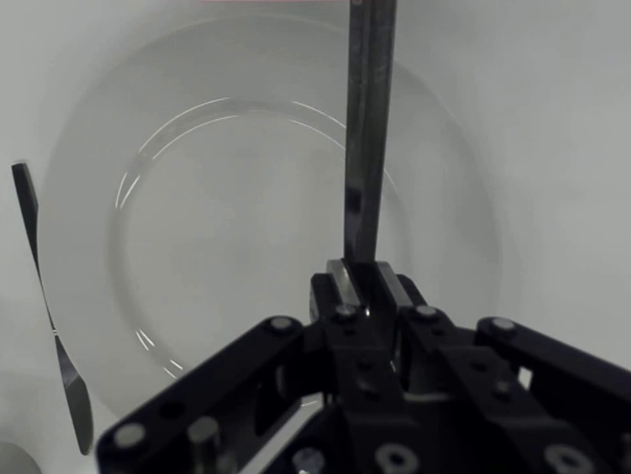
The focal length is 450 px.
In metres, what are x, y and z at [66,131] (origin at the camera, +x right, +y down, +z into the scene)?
(-0.141, -0.060, 0.243)

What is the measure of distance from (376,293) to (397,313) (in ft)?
0.069

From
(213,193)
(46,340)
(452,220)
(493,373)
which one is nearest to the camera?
(493,373)

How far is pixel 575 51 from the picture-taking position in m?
0.230

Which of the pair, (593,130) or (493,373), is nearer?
(493,373)

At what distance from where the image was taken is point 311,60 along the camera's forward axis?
22.8 centimetres

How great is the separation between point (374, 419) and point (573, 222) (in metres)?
0.204

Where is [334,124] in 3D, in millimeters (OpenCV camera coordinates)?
(10, -59, 240)

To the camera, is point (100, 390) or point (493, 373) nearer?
point (493, 373)

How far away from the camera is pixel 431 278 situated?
239 mm

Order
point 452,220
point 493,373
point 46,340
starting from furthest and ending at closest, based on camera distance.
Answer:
point 46,340, point 452,220, point 493,373

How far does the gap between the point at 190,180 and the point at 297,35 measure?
0.324 ft

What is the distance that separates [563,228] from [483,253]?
0.157 feet

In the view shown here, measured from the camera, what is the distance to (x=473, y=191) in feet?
0.734

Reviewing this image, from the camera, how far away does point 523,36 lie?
0.232 m

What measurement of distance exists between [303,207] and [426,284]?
0.253ft

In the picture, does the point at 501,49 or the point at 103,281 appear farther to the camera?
the point at 103,281

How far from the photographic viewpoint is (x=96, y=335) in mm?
267

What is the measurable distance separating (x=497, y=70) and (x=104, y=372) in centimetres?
28.0

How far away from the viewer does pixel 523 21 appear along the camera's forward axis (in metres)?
0.231

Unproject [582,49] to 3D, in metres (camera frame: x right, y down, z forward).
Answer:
(0.127, -0.090, 0.230)

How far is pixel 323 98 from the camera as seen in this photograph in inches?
9.29

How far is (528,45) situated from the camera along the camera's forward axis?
9.15 inches
